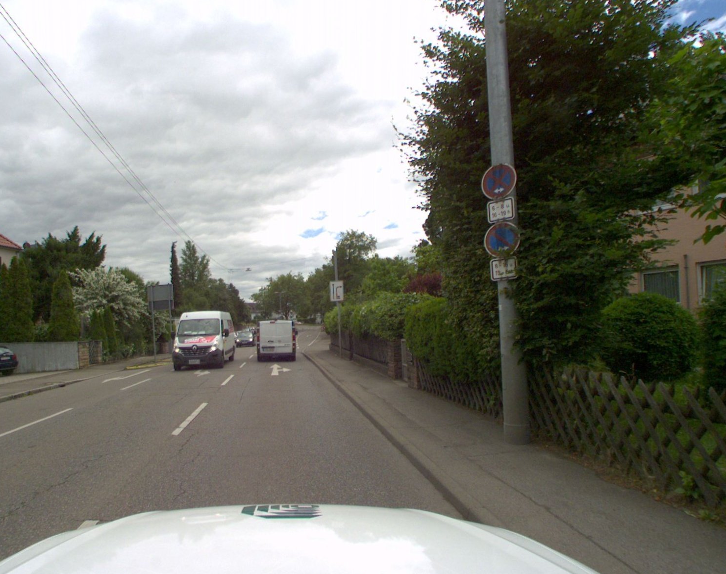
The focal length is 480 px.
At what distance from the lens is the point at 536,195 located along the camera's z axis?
653cm

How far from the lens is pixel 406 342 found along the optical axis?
33.9 feet

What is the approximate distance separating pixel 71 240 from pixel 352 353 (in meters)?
25.8

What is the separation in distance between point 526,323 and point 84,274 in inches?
1093

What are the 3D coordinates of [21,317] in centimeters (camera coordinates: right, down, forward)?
(-1628, 139, 2019)

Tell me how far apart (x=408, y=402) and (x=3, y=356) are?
1879 cm

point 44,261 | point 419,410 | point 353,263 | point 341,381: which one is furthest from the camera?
point 353,263

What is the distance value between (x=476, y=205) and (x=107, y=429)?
6214mm

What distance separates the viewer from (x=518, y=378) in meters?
5.76

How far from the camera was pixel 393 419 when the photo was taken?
7.08 m

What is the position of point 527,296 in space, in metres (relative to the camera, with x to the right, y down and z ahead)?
(1.75, 0.13, 5.65)

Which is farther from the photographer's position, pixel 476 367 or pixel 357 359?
pixel 357 359

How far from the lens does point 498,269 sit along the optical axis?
5.89 m

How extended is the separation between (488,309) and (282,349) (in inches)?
636

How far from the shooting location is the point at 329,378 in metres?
13.8

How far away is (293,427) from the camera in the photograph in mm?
6919

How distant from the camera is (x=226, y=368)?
17.5 metres

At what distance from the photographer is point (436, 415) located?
7.29m

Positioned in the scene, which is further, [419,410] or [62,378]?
[62,378]

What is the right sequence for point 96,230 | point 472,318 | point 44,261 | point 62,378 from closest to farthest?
1. point 472,318
2. point 62,378
3. point 44,261
4. point 96,230

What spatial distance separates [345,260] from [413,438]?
2174 inches

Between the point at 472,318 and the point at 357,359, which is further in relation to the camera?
the point at 357,359

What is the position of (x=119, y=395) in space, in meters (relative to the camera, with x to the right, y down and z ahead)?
(-5.82, 2.56, 10.43)
